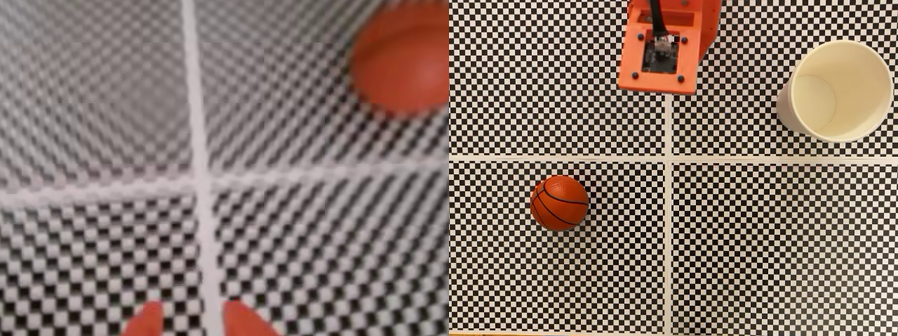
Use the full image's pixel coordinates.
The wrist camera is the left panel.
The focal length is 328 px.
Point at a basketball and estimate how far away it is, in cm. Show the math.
Location: (412, 59)
Edge pixels: (401, 1), (427, 108)
Apparent size = √((427 - 401)² + (108 - 1)²) = 110 px
Actual size ≈ 6.0 cm
Depth = focal length × actual size / apparent size = 328 × 6.0 / 110 = 17.9 cm
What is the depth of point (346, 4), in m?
0.235
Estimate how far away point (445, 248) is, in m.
0.179
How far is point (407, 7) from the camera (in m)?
0.175
